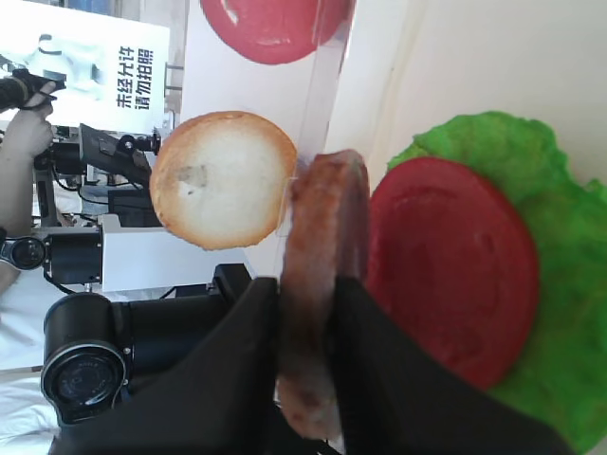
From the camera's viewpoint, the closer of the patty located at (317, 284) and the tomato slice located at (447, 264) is the patty.
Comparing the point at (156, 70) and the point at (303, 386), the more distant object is the point at (156, 70).
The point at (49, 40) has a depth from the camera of 96 in.
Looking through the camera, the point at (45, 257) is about 35 in away.
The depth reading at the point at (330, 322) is 4 in.
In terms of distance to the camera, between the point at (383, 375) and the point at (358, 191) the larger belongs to the point at (358, 191).
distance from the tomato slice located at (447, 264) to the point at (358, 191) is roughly 2 in
